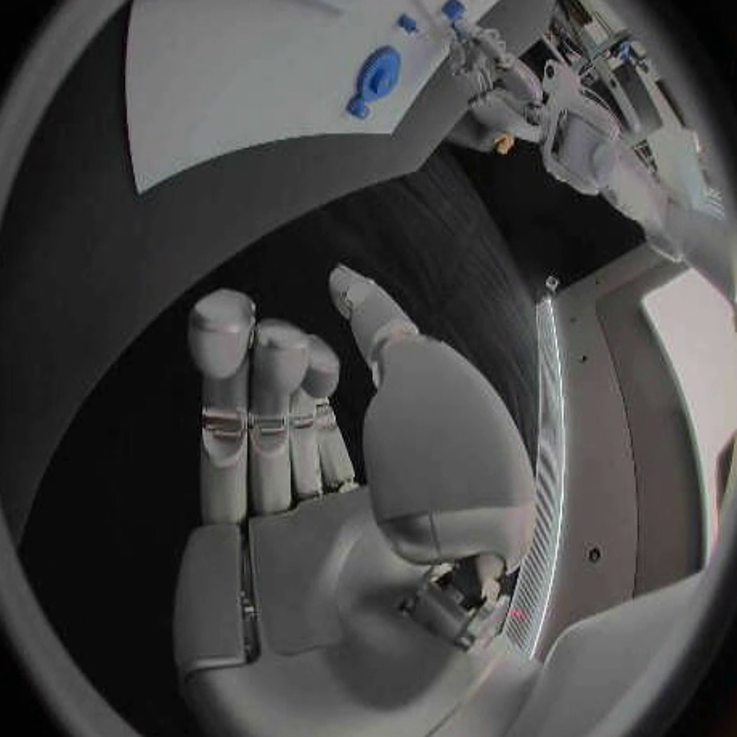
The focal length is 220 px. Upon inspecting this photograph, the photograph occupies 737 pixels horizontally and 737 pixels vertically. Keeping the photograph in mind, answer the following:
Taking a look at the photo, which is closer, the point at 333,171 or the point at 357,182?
the point at 333,171

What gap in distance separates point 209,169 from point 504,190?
317.3cm

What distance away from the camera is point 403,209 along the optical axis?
3.919ft

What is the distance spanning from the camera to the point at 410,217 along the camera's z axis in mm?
1210

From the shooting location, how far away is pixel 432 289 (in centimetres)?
115.9

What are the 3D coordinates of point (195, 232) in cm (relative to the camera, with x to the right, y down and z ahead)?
(-16.7, -10.6, 15.3)

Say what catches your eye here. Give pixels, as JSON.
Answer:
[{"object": "blue round disc", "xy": [371, 79]}]

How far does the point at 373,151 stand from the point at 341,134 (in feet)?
0.455

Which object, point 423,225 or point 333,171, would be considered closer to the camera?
point 333,171

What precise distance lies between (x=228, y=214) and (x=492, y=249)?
2395 mm

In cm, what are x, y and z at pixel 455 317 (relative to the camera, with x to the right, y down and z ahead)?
(51.7, -24.3, 122.3)

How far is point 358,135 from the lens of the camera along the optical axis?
0.244 meters

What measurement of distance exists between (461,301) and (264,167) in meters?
1.350

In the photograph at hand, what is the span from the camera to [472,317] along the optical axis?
4.407 ft

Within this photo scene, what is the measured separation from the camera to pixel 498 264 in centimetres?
191.1

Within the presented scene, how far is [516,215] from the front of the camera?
217.9 cm

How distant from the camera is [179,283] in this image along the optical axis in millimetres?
178

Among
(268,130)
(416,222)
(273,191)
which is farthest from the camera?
(416,222)
